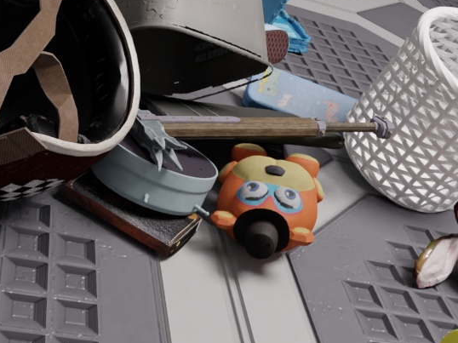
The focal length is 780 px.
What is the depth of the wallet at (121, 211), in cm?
75.7
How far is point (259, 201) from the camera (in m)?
0.746
